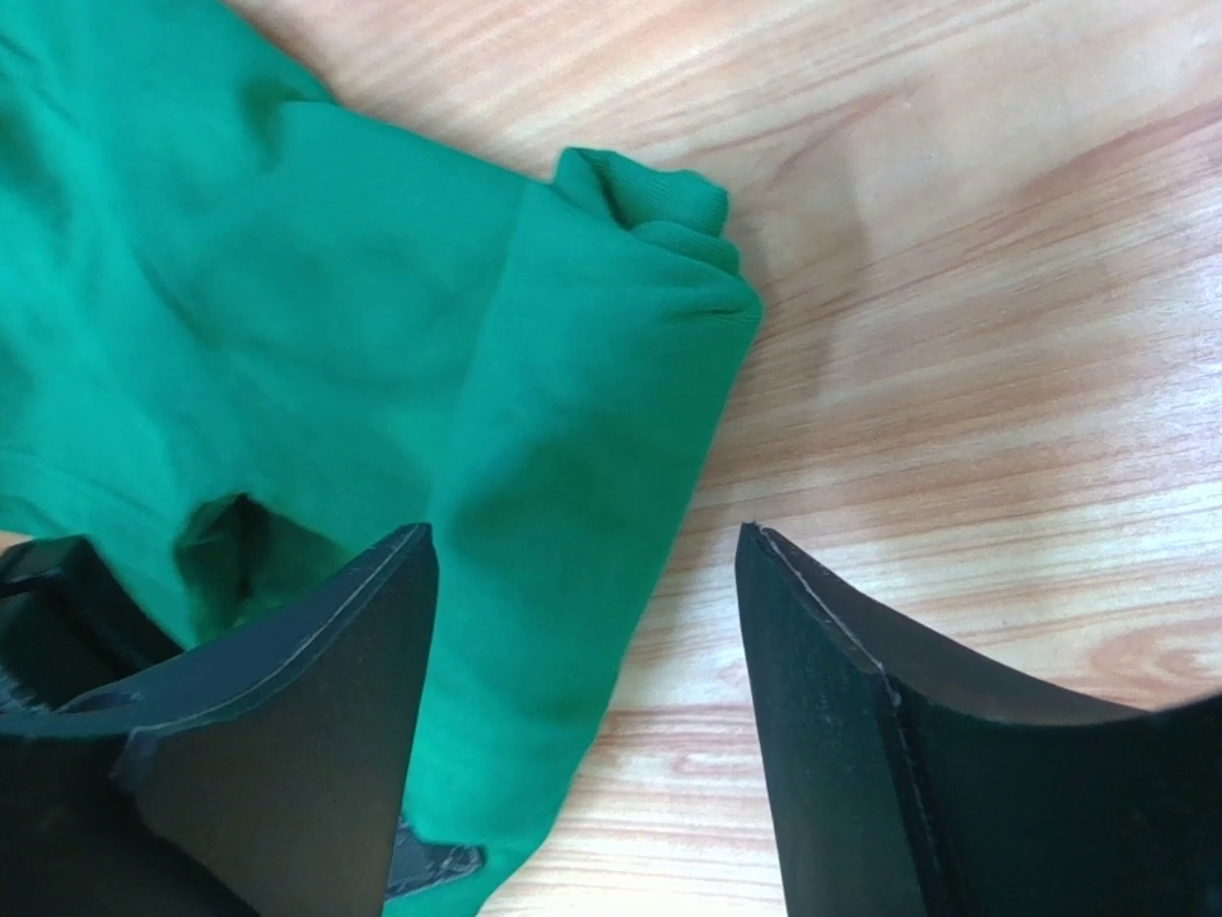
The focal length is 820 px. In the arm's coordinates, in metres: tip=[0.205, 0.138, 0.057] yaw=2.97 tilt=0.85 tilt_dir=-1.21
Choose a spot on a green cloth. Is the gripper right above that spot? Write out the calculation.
Green cloth: pixel (334, 335)
Spot straight below the gripper: (644, 519)
Gap right in the picture ≈ -0.089 m
Gap up in the picture ≈ 0.037 m
Picture right, in the arm's axes = (cos(yaw), sin(yaw)) = (cos(2.97), sin(2.97)) = (-0.985, 0.171)
Picture up, in the arm's axes = (-sin(yaw), cos(yaw)) = (-0.171, -0.985)
Move = gap right × picture right + gap up × picture up = -0.089 × (-0.985, 0.171) + 0.037 × (-0.171, -0.985) = (0.081, -0.052) m
New position = tip + move = (0.205, 0.138) + (0.081, -0.052) = (0.286, 0.086) m
Length of the move = √(0.081² + (-0.052)²) = 0.096 m
Lined up (within 0.02 m)? 0.096 ≥ 0.02, so no
